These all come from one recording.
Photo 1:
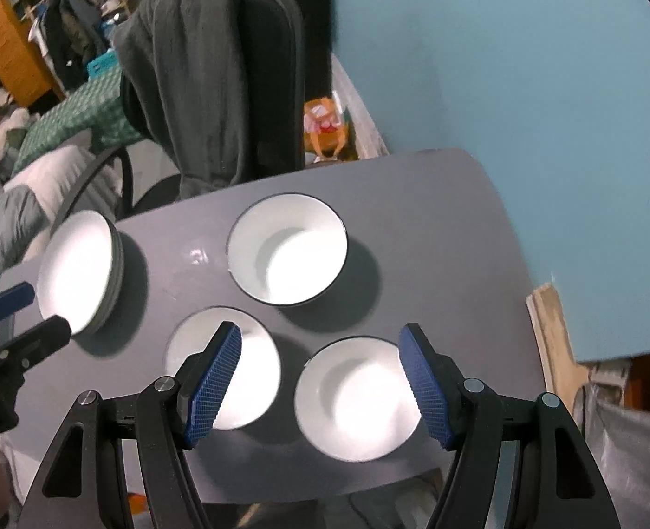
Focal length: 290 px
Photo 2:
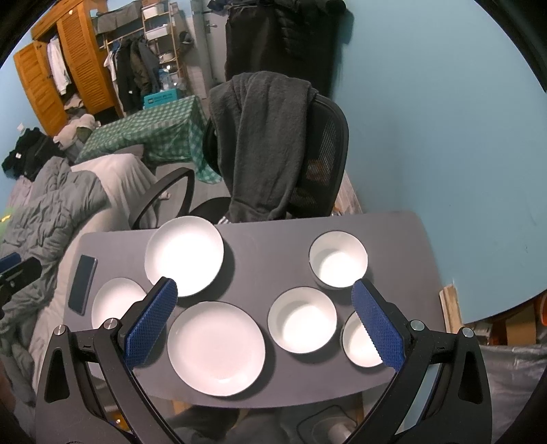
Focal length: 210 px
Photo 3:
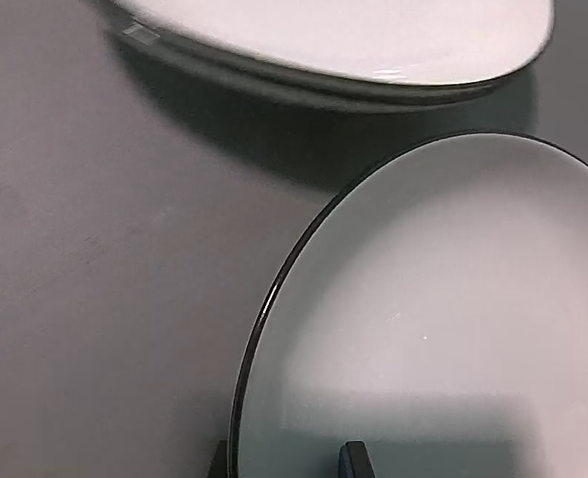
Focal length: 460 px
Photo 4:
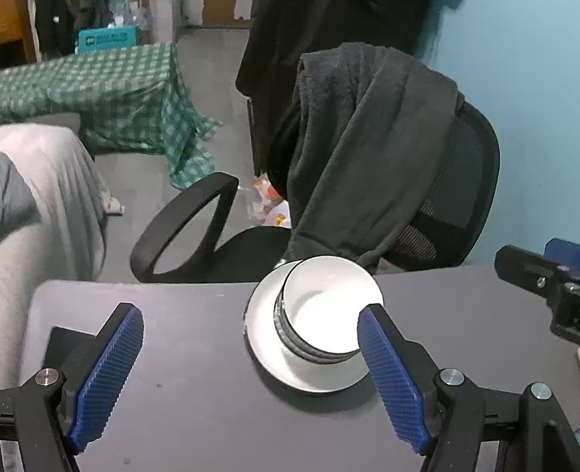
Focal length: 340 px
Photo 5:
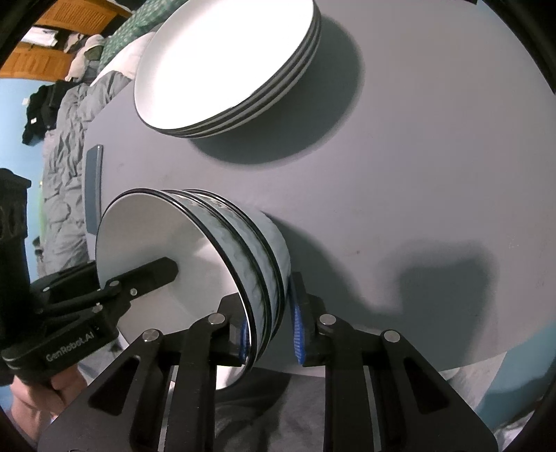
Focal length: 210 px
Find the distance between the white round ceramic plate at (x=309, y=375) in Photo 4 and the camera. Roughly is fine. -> Judging by eye, the white round ceramic plate at (x=309, y=375) in Photo 4 is 339 mm from the camera.
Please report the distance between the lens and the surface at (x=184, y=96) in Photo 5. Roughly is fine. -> Along the camera's viewing axis, the surface at (x=184, y=96) in Photo 5 is 156 mm out.
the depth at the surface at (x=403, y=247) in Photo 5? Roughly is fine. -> The camera's distance to the surface at (x=403, y=247) in Photo 5 comes out to 128 mm.
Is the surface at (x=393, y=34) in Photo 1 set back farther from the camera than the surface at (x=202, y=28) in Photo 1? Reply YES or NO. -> YES.
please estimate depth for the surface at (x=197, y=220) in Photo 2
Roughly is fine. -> The camera's distance to the surface at (x=197, y=220) in Photo 2 comes out to 403 mm.
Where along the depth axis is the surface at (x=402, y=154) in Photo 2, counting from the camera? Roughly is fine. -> Measured from the camera, the surface at (x=402, y=154) in Photo 2 is 465 mm away.
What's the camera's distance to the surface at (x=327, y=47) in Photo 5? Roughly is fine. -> The depth of the surface at (x=327, y=47) in Photo 5 is 124 mm.
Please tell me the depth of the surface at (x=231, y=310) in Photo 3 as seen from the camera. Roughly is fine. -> Looking through the camera, the surface at (x=231, y=310) in Photo 3 is about 117 mm away.
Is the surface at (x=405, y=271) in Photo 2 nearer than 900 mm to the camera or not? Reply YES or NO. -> YES.
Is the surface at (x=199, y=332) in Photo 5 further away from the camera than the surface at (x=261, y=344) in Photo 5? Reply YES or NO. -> NO.
